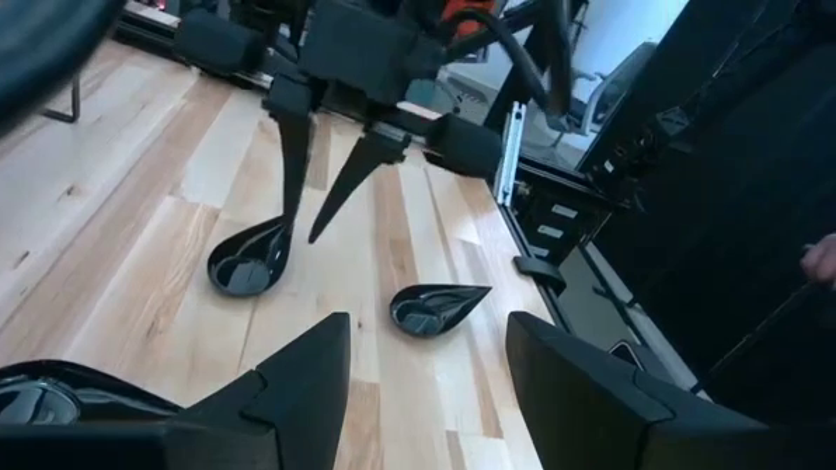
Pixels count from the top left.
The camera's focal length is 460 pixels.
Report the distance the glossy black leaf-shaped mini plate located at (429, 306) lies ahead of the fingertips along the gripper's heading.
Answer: 22.8 cm
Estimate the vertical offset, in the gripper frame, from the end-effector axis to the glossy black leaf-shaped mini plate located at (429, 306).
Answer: down 10.4 cm
